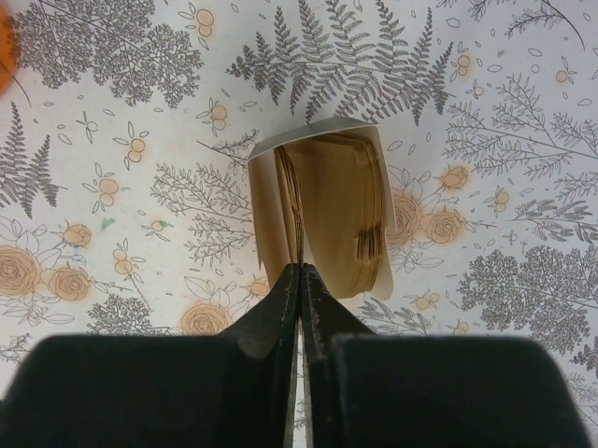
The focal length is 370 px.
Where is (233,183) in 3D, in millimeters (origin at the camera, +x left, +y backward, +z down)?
(51, -267, -32)

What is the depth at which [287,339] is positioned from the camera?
78 mm

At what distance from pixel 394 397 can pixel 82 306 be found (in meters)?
0.31

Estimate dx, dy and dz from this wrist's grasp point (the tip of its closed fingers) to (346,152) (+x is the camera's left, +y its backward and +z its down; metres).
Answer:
(-0.022, -0.020, -0.054)

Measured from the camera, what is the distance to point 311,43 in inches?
9.75

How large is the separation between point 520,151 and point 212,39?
0.24 m

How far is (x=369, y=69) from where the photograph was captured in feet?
0.84

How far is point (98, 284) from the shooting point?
275 millimetres

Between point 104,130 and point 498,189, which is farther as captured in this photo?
point 498,189

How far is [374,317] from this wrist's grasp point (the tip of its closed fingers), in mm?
178

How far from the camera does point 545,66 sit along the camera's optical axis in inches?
10.53

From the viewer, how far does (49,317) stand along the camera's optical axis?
0.28m

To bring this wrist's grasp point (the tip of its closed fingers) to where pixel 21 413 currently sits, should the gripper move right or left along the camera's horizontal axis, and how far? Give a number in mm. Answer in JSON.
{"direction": "left", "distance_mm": 21}

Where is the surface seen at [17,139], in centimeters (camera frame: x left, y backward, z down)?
(19.3, -24.4, -6.0)

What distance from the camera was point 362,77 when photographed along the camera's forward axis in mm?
257

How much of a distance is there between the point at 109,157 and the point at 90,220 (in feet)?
0.16

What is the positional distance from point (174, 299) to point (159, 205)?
0.07 m

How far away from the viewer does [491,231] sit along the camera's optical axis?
29.8cm

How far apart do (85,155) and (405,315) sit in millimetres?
275

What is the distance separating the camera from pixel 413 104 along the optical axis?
0.870 feet

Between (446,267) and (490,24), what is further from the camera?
(446,267)

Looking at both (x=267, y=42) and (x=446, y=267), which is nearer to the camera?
(x=267, y=42)

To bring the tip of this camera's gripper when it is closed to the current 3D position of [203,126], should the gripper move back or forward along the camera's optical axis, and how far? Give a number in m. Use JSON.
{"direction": "forward", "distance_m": 0.105}

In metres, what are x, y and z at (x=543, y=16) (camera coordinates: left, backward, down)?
(-0.172, -0.258, -0.151)

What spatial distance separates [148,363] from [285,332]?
5.1cm

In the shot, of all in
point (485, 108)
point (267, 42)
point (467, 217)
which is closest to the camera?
point (267, 42)

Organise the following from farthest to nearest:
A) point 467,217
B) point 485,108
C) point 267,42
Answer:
point 467,217, point 485,108, point 267,42
